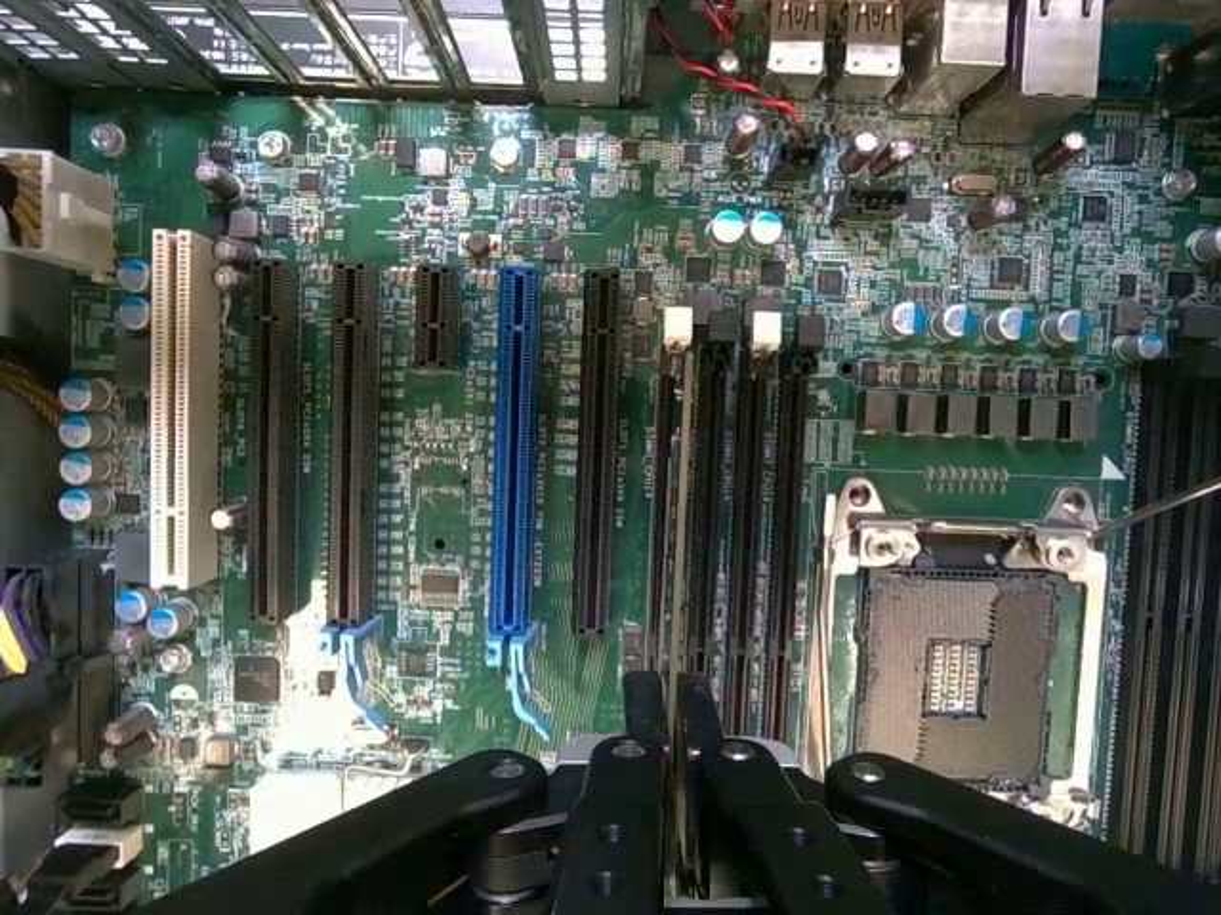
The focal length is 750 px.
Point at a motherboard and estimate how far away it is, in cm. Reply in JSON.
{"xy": [579, 399], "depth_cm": 19.2}
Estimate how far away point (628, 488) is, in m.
0.193
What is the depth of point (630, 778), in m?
0.100
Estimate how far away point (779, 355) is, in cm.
18.7
